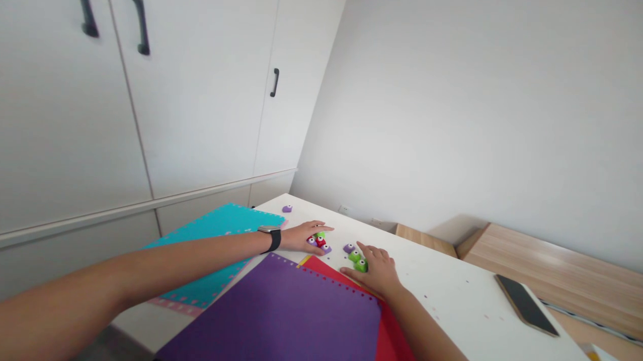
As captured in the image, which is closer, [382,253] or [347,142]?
[382,253]

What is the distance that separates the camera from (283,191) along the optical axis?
126.1 cm

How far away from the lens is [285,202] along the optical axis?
2.275 feet

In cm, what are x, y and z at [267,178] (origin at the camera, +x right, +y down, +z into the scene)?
(-31.2, -1.3, 100.2)

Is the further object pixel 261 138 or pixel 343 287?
pixel 261 138

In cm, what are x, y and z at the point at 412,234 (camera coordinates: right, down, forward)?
(64.9, 51.6, 105.0)

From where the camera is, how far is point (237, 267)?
396 mm

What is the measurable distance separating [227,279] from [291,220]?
24.8 centimetres

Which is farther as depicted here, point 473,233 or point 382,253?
point 473,233

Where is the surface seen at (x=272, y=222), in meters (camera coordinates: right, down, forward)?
(-0.152, 0.180, 0.546)

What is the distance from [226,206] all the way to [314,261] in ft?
1.236

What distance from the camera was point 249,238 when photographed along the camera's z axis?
361 millimetres

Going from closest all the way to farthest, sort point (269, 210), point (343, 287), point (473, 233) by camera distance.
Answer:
point (343, 287)
point (269, 210)
point (473, 233)

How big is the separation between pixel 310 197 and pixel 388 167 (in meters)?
0.721

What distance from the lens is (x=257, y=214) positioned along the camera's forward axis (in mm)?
576

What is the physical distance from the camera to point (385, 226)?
114.1 cm

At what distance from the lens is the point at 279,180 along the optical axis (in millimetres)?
1136

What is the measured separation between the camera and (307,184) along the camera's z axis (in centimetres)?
126.0

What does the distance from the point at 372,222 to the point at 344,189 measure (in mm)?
435

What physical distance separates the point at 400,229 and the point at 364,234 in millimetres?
674

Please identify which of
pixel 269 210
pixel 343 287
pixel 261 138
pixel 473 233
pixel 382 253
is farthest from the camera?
pixel 473 233

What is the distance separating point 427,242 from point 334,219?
0.827 meters

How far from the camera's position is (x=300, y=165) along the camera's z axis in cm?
118.7
